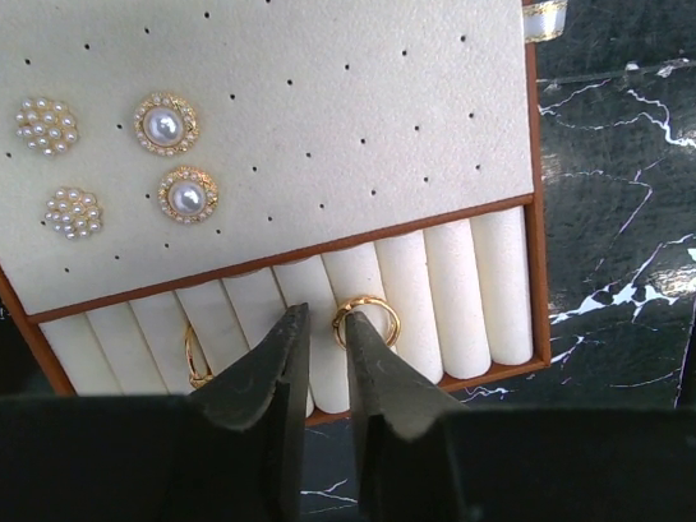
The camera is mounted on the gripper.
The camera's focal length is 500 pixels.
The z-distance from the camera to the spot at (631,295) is 7.4 in.
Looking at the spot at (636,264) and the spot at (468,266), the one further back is the spot at (636,264).
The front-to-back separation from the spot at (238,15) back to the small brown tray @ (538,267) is 1.5 in.
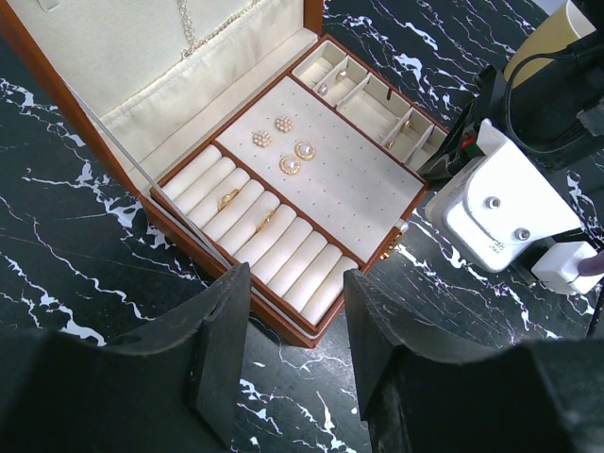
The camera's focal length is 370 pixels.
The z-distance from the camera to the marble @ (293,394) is 12.5 in.
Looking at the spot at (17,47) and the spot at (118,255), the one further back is the spot at (118,255).
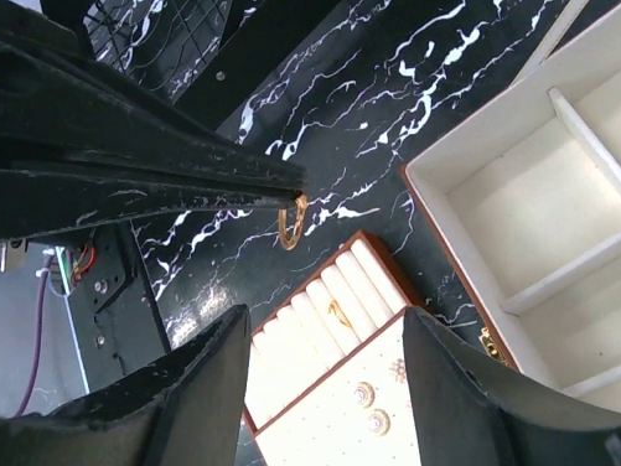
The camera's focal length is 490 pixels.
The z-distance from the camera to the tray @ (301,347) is 13.0 in.
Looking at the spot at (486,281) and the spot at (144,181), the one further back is the spot at (486,281).
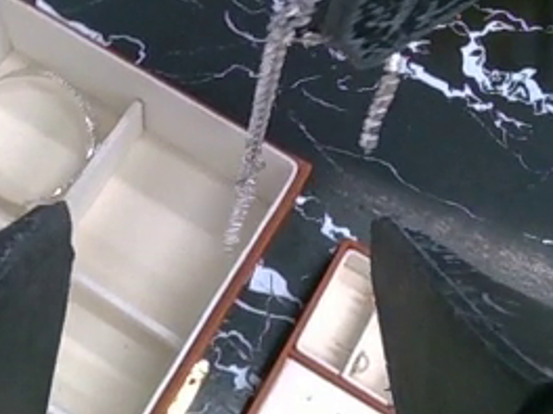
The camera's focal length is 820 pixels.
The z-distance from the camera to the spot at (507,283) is 16.5 in.
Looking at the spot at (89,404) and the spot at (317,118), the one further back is the spot at (317,118).
